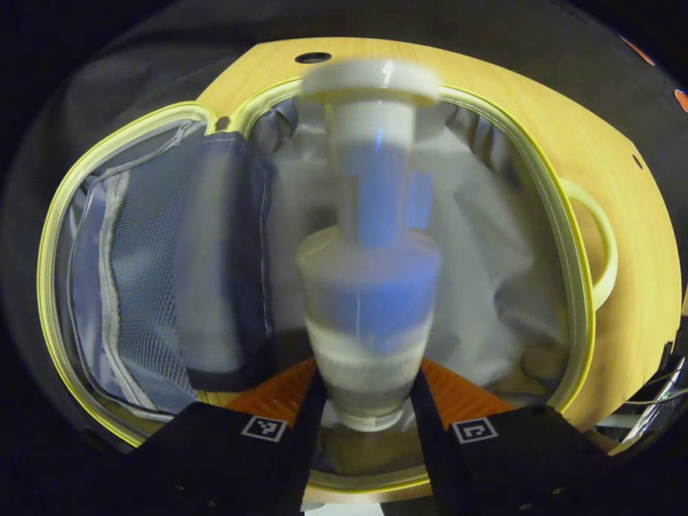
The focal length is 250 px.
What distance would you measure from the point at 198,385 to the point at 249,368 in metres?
0.028

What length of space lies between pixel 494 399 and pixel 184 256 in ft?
0.507

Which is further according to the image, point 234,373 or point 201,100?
point 201,100

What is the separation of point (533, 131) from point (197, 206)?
1.308ft

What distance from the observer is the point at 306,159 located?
19.8 cm

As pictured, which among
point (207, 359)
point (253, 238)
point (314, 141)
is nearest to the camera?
point (207, 359)

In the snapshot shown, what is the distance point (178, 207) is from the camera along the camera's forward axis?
0.418ft

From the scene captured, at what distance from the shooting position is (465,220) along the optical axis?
0.187m

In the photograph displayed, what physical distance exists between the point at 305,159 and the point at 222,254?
136mm

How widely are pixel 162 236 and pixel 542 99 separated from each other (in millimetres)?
571

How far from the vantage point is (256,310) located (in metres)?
0.128

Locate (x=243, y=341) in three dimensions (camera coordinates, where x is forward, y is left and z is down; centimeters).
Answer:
(10.3, 4.7, 4.3)

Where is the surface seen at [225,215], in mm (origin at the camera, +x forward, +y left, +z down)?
(107, 56, -22)

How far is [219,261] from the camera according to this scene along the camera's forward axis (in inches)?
3.98

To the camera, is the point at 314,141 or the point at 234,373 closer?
the point at 234,373

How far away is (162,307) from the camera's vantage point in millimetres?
116

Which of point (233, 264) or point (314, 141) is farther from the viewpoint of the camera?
point (314, 141)

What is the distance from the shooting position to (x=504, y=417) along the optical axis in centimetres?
5.7

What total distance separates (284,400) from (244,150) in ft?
0.478

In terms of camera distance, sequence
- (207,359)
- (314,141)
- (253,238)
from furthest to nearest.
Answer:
(314,141) > (253,238) > (207,359)

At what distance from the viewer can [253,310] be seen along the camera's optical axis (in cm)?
12.4

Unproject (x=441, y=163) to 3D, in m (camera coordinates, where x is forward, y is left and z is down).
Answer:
(0.194, -0.085, -0.096)

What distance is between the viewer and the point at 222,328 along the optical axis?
9.4 centimetres
